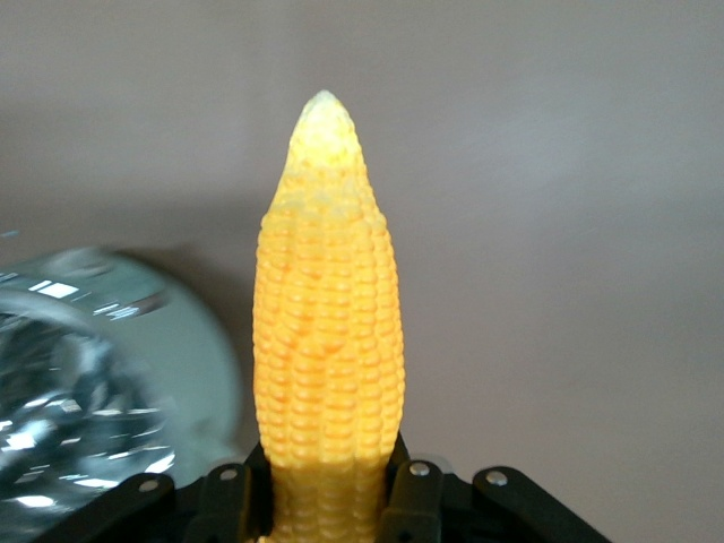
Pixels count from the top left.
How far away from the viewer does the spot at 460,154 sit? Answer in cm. 36.7 centimeters
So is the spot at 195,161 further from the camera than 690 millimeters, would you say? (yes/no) No
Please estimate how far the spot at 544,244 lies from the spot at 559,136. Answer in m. 0.091 meters
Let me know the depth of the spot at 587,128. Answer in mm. 357 millimeters
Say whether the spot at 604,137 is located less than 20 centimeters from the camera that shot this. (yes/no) No
